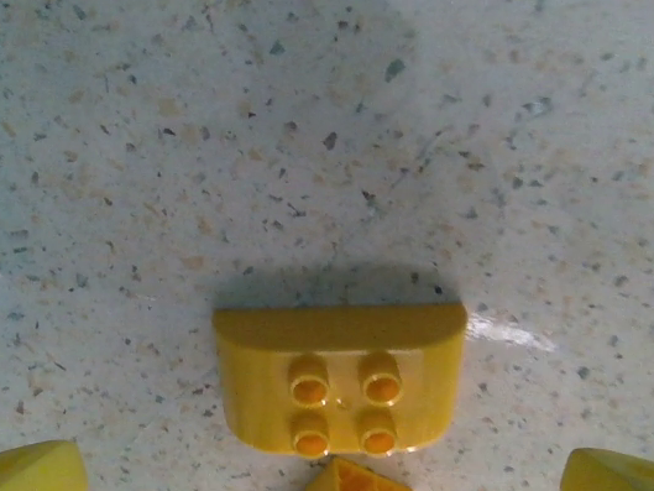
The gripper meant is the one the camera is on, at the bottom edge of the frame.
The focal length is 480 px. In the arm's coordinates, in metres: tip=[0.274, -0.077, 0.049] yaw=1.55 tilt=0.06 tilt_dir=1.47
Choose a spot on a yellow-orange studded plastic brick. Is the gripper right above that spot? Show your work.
Yellow-orange studded plastic brick: at (349, 379)
Spot straight below the gripper: (317, 409)
Error right in the picture ~ 0.007 m
Error up in the picture ~ 0.006 m
Picture right, in the arm's axes = (cos(yaw), sin(yaw)) = (cos(1.55), sin(1.55)) = (0.021, 1.000)
Picture up, in the arm's axes = (-sin(yaw), cos(yaw)) = (-1.000, 0.021)
Move = error right * picture right + error up * picture up = 0.007 * (0.021, 1.000) + 0.006 * (-1.000, 0.021) = (-0.006, 0.007) m
New position = tip + move = (0.274, -0.077) + (-0.006, 0.007) = (0.268, -0.070) m
Length of the move = sqrt((-0.006)**2 + 0.007**2) = 0.009 m
Lined up (within 0.02 m)? 0.009 < 0.02, so yes
